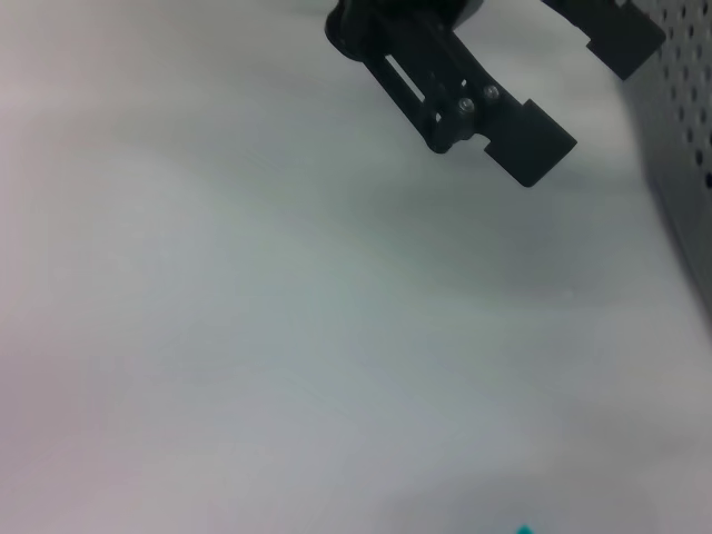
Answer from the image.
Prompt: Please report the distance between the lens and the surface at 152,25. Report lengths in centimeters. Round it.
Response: 31

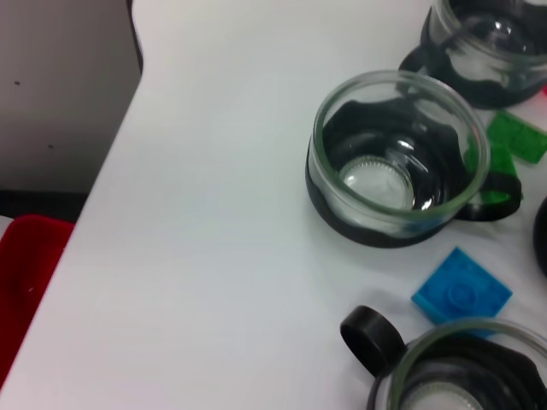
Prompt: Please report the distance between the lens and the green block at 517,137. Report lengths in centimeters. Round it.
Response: 28

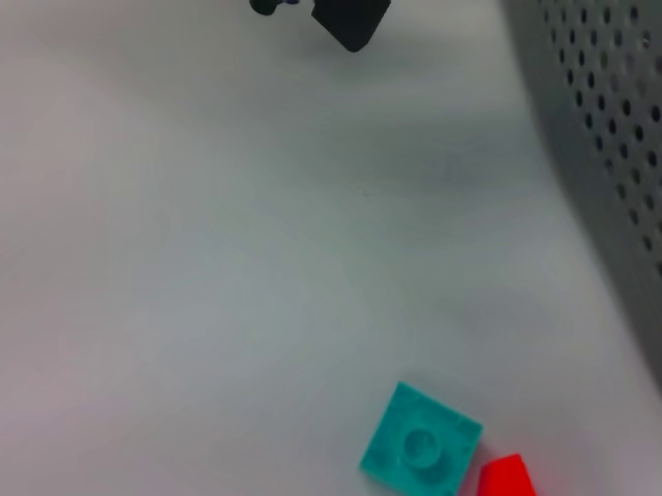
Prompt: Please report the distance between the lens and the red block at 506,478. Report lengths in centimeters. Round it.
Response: 20

